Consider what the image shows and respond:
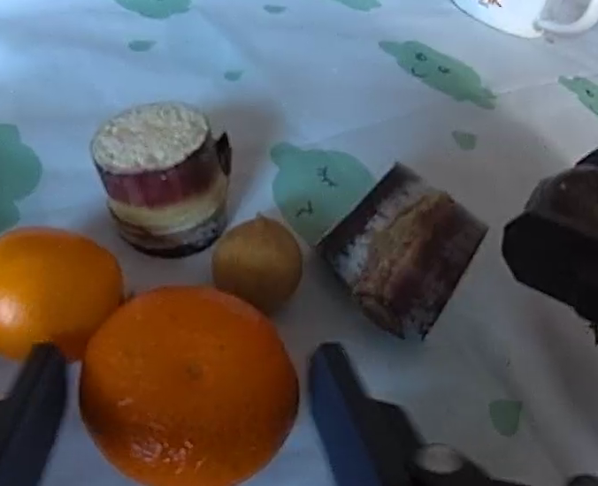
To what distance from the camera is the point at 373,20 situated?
0.951 feet

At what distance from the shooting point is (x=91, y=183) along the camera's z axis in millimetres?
172

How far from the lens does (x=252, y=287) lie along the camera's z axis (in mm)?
142

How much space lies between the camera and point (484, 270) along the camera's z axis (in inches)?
6.97

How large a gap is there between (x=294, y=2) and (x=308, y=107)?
109mm

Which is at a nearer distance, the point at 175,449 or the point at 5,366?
the point at 175,449

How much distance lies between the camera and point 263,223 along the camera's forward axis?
0.490ft

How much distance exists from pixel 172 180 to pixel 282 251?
0.035 meters

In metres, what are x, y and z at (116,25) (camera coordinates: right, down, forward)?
(-0.089, -0.111, 0.246)

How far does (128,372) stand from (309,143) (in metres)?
0.130

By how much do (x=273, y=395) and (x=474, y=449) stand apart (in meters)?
0.067

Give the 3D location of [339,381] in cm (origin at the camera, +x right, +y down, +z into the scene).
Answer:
(0.8, 2.7, 10.4)

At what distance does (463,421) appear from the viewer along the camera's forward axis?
0.141m

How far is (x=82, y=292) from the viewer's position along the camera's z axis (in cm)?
11.6

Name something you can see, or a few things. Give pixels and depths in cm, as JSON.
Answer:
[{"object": "large orange", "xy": [191, 391], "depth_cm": 9.8}, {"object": "small brown-yellow fruit", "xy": [257, 269], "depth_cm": 14.2}]

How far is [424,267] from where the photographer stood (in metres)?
0.135

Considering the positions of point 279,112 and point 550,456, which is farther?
point 279,112
